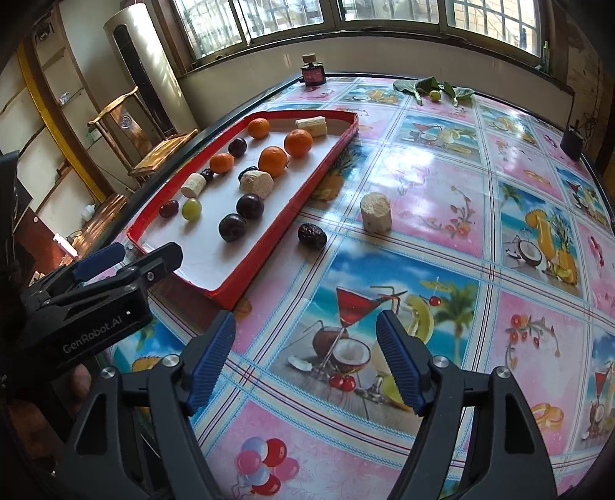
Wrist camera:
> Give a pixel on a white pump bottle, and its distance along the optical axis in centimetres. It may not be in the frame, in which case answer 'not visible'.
not visible
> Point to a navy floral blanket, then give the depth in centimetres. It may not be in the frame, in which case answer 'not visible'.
not visible
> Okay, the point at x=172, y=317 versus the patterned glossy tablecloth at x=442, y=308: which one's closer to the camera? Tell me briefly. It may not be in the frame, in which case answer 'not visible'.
The patterned glossy tablecloth at x=442, y=308 is nearer.
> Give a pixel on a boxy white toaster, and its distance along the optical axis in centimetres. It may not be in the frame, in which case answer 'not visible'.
not visible
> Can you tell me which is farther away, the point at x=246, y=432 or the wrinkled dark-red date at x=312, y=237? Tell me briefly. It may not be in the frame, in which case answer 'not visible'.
I'd go with the wrinkled dark-red date at x=312, y=237.
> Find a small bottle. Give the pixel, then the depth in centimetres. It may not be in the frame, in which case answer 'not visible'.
x=312, y=73, 46.6 centimeters
